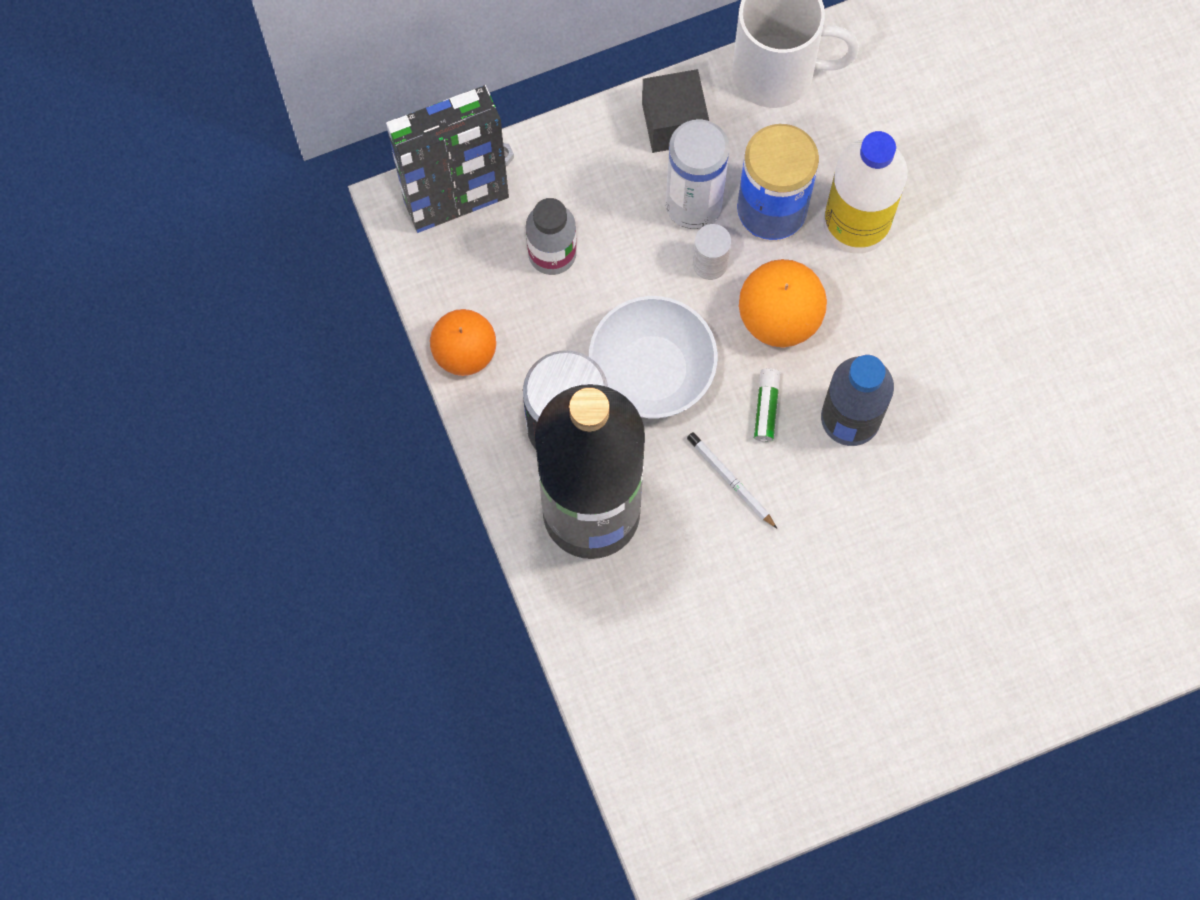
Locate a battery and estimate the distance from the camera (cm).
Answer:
(767, 405), 196.4 cm

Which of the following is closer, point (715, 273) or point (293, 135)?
point (715, 273)

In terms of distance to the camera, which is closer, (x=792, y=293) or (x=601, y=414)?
(x=601, y=414)

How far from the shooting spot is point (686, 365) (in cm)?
199.0

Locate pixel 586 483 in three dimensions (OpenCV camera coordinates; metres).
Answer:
(-0.011, 0.026, 1.715)

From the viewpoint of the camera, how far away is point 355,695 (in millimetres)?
2554

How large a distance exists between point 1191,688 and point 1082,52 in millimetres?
619

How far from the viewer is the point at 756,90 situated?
2.042m

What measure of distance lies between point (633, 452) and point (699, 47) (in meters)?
1.198

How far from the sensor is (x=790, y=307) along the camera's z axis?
1934 millimetres

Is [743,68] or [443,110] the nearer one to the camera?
[443,110]

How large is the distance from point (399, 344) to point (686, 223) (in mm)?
742

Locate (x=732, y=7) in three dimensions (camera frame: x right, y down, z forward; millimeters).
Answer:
(171, -572, 2808)

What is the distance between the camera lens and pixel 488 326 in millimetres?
1959

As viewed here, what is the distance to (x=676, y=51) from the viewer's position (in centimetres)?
279.1

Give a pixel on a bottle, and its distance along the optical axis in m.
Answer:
(865,193), 1.905 m

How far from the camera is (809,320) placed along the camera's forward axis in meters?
1.944

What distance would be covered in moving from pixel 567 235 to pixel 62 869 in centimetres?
104.7

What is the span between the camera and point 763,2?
2.017 meters
